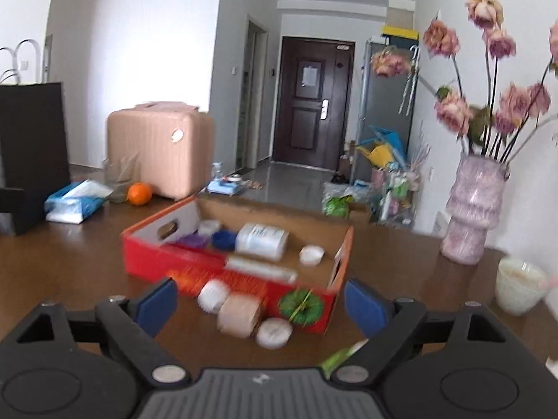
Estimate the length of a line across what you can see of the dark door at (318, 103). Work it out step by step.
Actual size ≈ 107.4 cm
Endpoints: (278, 99), (346, 106)
Apparent size = √((346 - 278)² + (106 - 99)²) = 68 px
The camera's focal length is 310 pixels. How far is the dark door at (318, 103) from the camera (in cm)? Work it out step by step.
Depth = focal length · actual size / apparent size = 310 · 107.4 / 68 = 489.6 cm
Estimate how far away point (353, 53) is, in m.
4.214
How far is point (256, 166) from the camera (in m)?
4.678
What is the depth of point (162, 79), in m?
2.919
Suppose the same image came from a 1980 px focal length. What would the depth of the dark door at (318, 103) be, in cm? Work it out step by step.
Depth = focal length · actual size / apparent size = 1980 · 107.4 / 68 = 3127.2 cm
